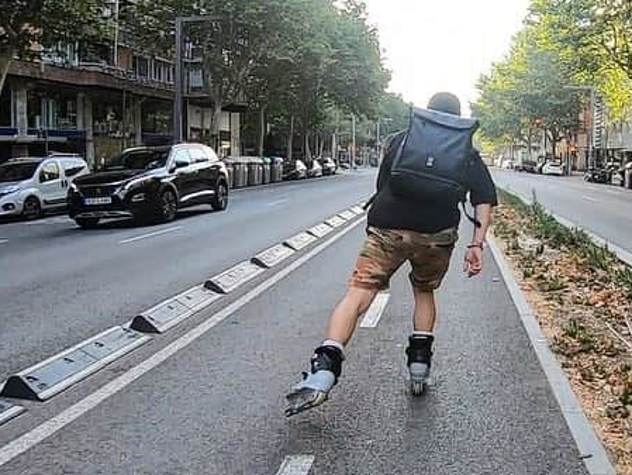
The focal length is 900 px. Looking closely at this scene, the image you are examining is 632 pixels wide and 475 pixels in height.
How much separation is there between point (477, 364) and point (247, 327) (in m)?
2.41

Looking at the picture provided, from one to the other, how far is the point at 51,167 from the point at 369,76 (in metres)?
34.9

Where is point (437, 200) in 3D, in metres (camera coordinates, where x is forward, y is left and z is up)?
(5.24, -0.72, 0.21)

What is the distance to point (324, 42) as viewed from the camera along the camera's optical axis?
45.7m

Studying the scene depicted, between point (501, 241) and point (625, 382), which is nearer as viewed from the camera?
point (625, 382)

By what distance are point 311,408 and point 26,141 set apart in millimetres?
35204

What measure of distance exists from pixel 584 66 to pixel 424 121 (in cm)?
3727

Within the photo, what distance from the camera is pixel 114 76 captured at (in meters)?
43.6

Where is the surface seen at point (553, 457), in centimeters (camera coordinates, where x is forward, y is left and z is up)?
(449, -122, -112)

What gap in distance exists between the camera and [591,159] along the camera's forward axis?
73.9 metres

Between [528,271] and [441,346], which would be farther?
[528,271]

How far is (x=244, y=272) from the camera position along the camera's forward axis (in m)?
11.6

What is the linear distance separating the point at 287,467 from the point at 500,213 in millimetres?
16883

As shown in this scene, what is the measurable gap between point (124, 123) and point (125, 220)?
26.3 metres

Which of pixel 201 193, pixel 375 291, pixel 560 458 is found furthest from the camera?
pixel 201 193

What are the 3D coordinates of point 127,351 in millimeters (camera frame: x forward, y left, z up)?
(7191, 1460, -896)

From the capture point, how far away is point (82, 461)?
461 centimetres

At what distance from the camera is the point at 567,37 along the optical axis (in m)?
37.8

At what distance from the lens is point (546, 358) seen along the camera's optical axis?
262 inches

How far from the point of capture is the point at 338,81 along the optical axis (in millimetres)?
54929

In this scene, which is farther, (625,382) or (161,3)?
(161,3)

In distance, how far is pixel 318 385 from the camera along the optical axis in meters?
5.00

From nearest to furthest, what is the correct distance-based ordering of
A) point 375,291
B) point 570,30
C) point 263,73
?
point 375,291, point 570,30, point 263,73
